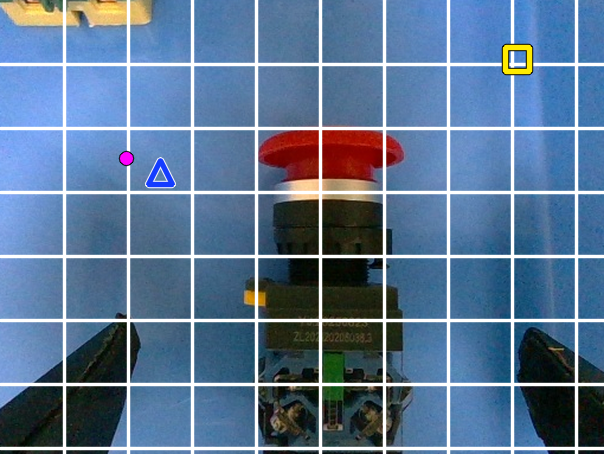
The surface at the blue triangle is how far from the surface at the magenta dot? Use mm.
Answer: 12 mm.
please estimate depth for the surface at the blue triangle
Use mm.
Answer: 143 mm.
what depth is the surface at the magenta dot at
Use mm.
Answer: 143 mm.
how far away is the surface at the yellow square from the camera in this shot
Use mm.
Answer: 156 mm.
